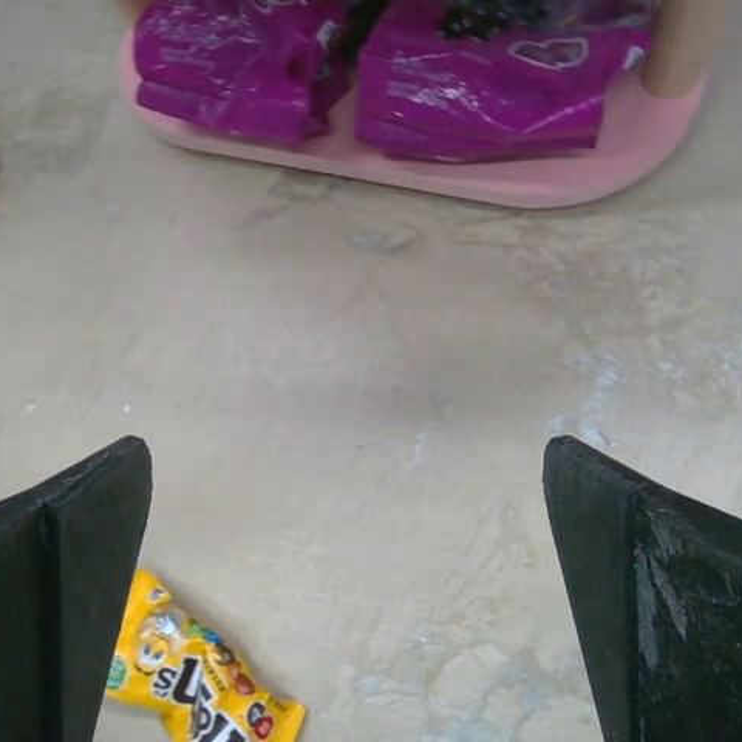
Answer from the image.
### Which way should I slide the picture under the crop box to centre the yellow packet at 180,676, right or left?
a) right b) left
a)

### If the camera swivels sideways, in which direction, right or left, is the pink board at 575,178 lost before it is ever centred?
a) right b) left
b)

